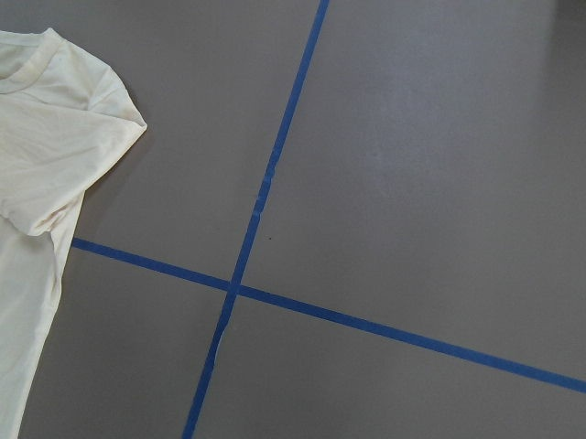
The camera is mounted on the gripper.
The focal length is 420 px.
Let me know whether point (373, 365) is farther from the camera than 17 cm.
Yep
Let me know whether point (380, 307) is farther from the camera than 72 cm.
Nope
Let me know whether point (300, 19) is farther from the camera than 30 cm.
Yep
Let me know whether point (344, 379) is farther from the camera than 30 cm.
Yep
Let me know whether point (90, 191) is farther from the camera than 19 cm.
Yep
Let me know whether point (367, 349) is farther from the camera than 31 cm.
Yep
